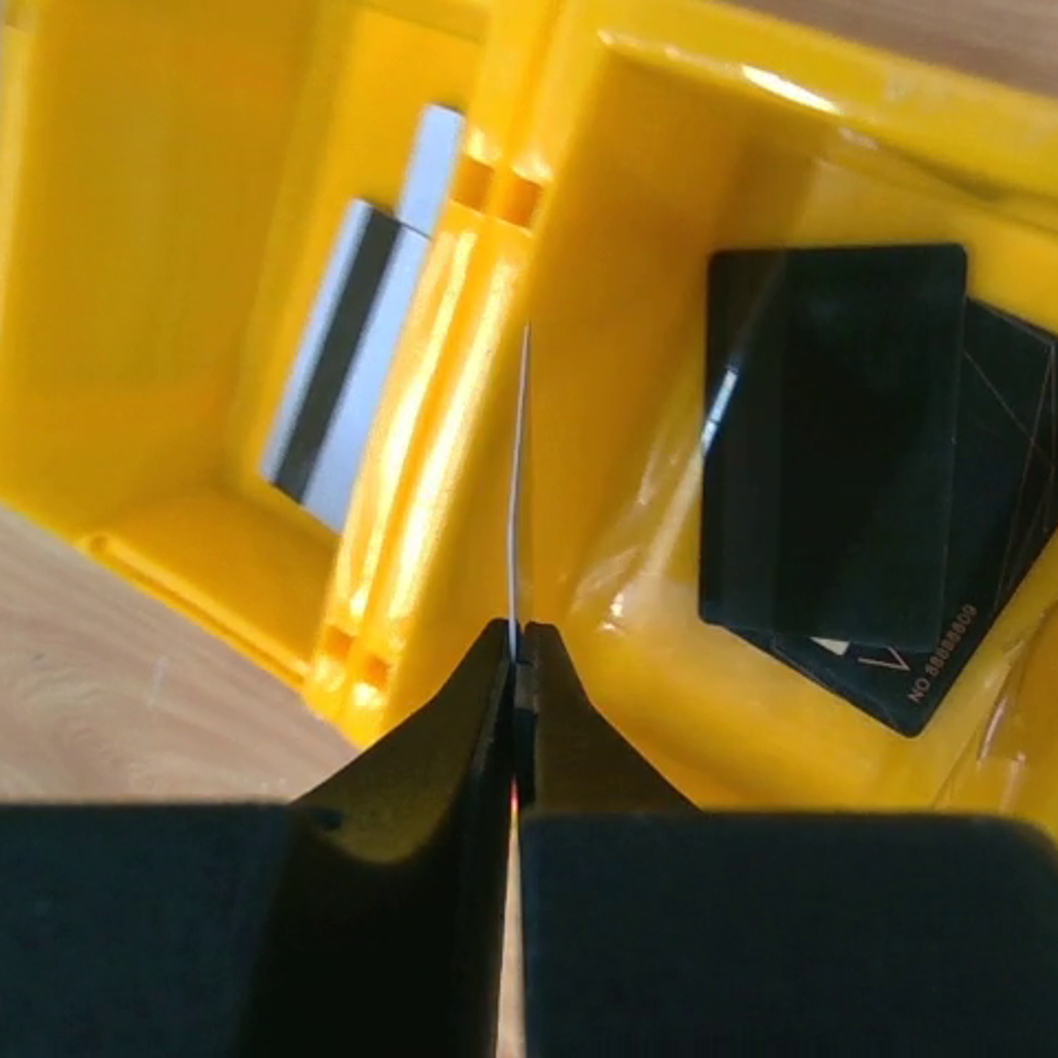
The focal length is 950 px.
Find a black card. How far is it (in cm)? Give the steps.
Location: (834, 320)
Edges: (825, 635), (837, 249)
Size in pixels = √((837 − 825)² + (635 − 249)²) = 386 px
Physical size ≈ 8.4 cm
Distance from the camera = focal length × physical size / size in pixels = 950 × 8.4 / 386 = 20.7 cm
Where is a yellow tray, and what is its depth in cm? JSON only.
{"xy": [691, 131], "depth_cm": 17.0}
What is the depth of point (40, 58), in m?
0.188
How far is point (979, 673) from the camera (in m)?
0.201
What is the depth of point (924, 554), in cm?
20.2
